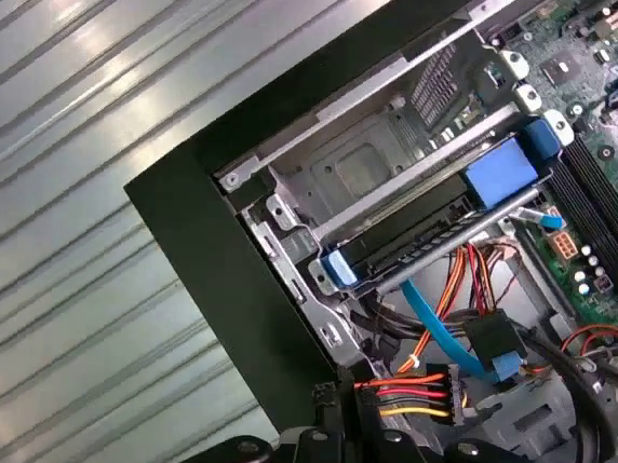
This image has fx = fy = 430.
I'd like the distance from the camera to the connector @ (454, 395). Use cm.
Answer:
17.1
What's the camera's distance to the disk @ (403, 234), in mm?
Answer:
195
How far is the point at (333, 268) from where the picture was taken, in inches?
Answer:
7.4
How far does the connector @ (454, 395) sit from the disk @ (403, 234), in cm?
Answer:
7.1
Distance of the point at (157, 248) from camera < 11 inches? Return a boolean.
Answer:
false
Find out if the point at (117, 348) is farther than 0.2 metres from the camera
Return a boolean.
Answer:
true
